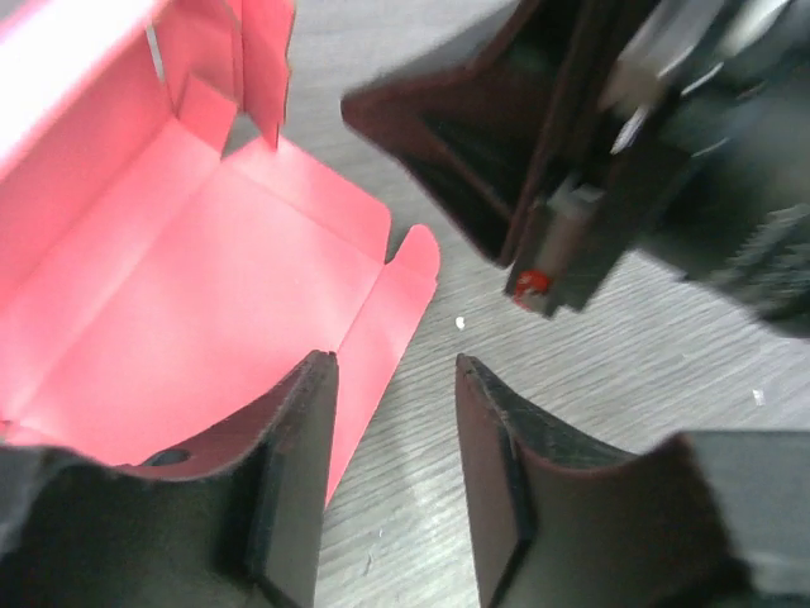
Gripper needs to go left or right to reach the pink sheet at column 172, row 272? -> Left.
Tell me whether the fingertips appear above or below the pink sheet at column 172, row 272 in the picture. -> Below.
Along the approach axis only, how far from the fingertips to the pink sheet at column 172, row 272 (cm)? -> 4.9 centimeters.
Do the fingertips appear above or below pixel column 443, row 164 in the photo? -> Below.
